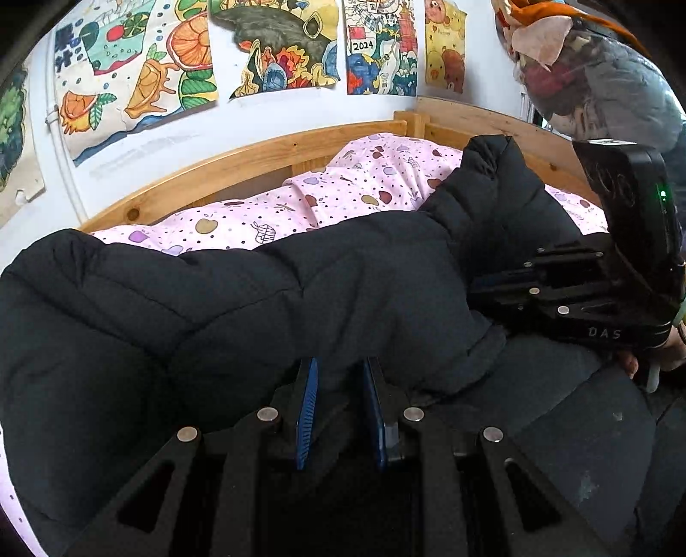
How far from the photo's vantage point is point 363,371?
112 millimetres

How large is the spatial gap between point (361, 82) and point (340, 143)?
19.6cm

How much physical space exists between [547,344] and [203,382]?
0.171 metres

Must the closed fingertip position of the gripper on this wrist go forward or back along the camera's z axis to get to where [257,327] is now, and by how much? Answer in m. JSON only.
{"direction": "back", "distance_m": 0.021}

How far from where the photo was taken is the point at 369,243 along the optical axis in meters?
0.143

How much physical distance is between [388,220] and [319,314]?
0.080 meters

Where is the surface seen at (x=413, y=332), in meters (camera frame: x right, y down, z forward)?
(0.035, 0.016, 0.120)

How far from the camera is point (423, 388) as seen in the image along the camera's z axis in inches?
4.39

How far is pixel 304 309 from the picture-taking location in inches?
4.69

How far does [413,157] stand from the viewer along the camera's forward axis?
0.978 feet

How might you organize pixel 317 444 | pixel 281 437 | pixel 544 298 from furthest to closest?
pixel 544 298 → pixel 317 444 → pixel 281 437

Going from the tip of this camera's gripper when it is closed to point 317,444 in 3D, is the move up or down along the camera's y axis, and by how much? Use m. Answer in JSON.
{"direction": "down", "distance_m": 0.022}

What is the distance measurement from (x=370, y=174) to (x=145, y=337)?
11.08 inches

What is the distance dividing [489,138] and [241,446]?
1.100ft

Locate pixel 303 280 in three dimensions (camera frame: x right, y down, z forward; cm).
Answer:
(-1.7, -0.8, 12.4)

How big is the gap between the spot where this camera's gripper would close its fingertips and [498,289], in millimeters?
107

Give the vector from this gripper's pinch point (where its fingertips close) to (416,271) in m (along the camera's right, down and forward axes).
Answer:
(0.042, -0.049, 0.008)

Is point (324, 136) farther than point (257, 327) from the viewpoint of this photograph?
Yes

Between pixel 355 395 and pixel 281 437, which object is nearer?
pixel 281 437

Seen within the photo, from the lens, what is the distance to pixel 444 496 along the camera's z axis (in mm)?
44

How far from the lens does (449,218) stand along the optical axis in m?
0.186

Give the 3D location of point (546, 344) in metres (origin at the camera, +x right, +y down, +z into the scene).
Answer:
(0.113, 0.025, 0.110)

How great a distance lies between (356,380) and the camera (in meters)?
0.115

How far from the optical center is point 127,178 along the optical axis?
0.932 feet

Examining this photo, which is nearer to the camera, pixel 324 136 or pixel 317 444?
pixel 317 444

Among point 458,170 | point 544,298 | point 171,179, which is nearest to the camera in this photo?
point 544,298

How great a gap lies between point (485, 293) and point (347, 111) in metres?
0.529
